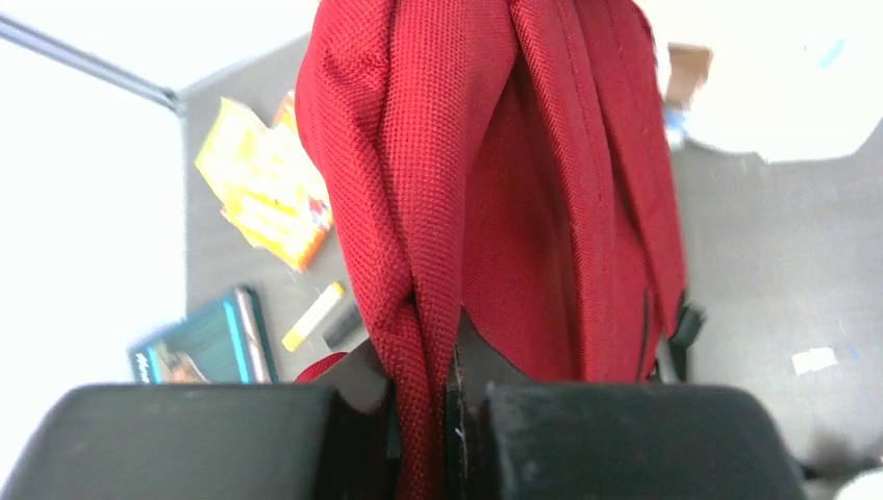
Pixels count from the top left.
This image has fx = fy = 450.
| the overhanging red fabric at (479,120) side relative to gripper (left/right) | right |
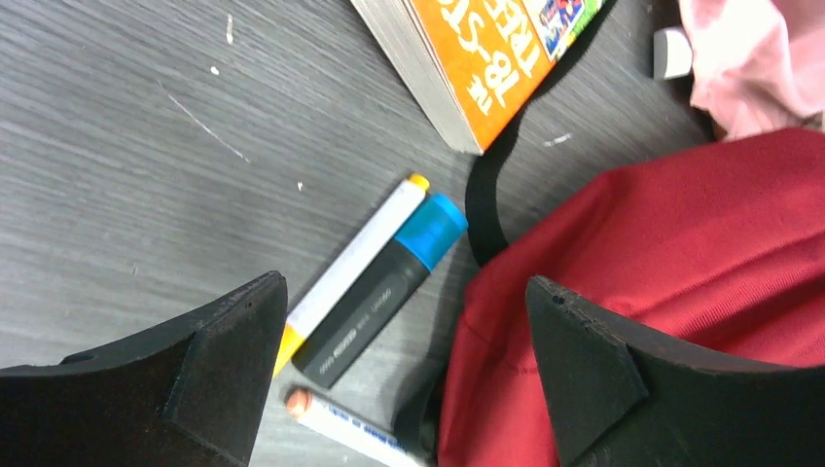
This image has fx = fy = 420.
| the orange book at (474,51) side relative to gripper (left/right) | right |
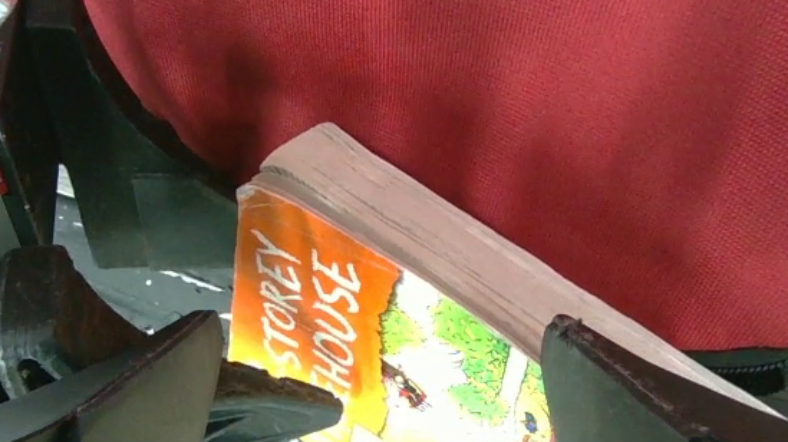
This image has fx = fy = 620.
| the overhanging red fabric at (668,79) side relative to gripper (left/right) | right |
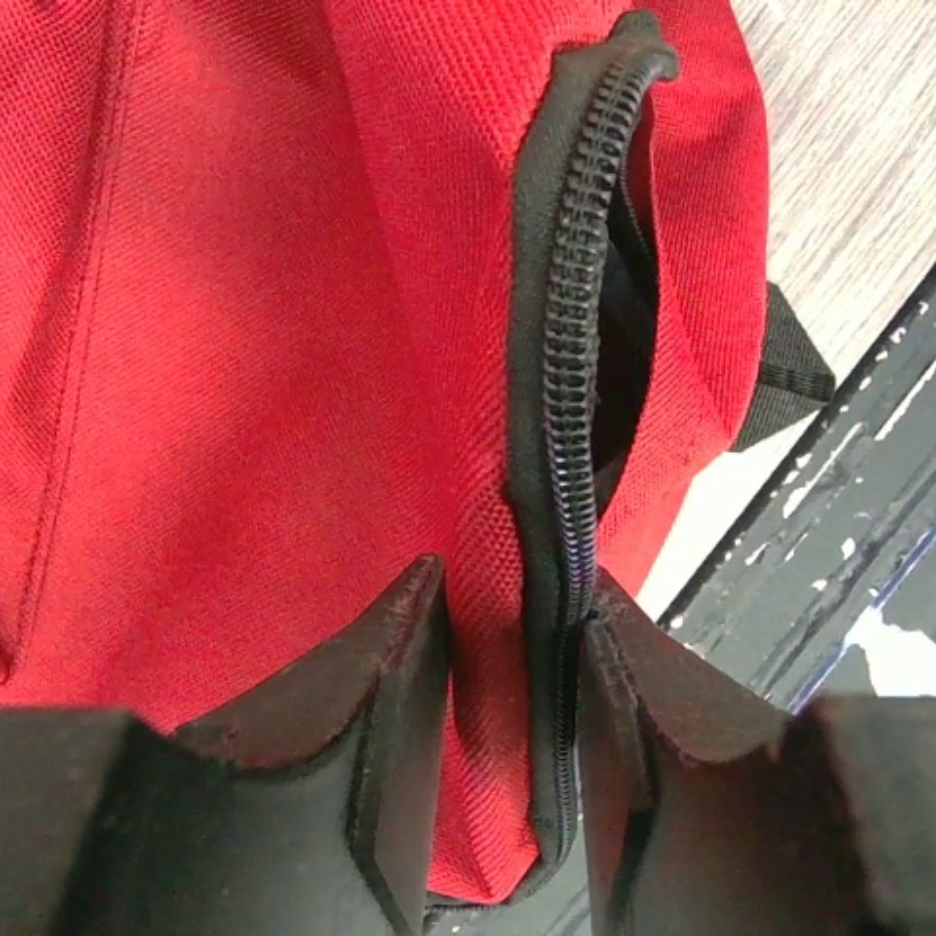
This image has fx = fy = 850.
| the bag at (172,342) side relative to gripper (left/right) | left |
